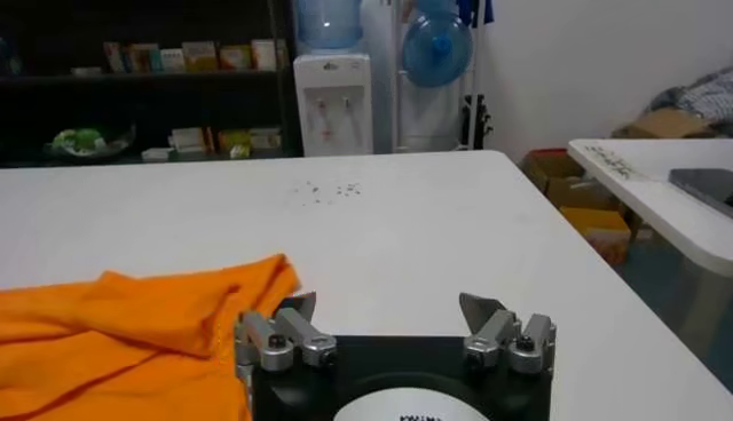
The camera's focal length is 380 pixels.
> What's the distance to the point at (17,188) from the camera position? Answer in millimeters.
649 millimeters
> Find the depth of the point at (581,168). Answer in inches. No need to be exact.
77 inches
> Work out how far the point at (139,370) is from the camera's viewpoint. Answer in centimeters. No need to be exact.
29 centimeters
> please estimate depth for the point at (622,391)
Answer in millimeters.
261 millimeters
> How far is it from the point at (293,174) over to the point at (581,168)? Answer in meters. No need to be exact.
1.80 meters
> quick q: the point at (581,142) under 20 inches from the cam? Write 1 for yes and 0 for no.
0
